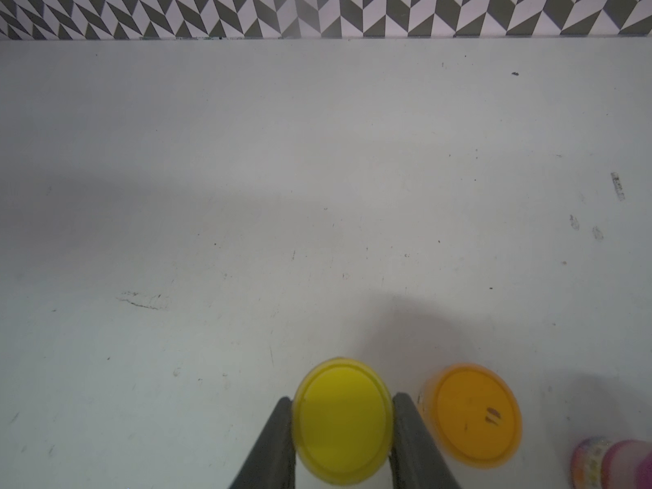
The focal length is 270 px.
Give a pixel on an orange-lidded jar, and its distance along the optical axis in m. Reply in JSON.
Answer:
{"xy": [475, 415], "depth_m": 0.103}

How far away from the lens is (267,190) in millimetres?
216

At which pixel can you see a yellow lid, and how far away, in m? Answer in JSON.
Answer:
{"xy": [341, 419], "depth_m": 0.087}

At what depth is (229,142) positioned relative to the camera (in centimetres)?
25.2

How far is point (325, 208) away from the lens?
7.95 inches

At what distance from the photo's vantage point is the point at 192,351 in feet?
0.523

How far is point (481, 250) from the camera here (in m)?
0.174

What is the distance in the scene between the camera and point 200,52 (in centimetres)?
34.6

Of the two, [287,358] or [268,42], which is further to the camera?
[268,42]

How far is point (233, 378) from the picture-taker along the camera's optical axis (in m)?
0.149

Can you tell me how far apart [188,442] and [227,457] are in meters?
0.022

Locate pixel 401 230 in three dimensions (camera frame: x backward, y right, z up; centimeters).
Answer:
(-18.6, 5.2, 0.8)

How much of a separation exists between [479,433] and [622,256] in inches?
5.88

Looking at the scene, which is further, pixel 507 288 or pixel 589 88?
pixel 589 88

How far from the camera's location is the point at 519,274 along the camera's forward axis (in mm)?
164

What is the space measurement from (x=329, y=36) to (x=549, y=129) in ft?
0.788

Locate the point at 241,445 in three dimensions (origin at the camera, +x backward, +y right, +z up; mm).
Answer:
(-134, -43, -94)

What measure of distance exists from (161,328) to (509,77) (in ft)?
1.155

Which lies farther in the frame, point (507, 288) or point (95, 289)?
point (95, 289)
